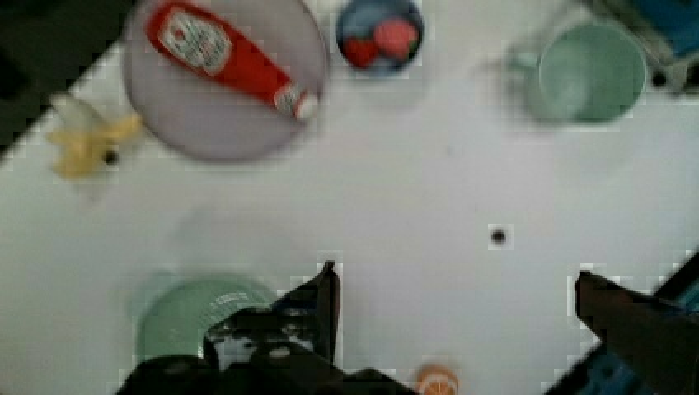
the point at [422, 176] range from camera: 66 centimeters
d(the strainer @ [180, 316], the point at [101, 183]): 20 centimeters
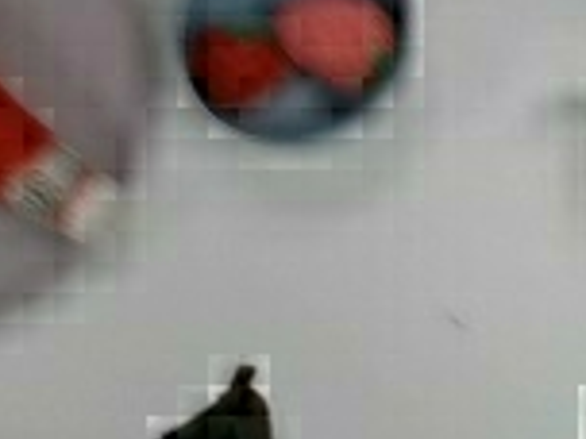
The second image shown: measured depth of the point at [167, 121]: 59 centimeters
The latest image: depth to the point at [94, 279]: 58 centimeters
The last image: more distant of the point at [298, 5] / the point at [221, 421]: the point at [298, 5]
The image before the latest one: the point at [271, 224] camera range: 66 centimeters
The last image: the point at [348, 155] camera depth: 60 centimeters
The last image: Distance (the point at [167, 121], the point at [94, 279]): 9 centimeters
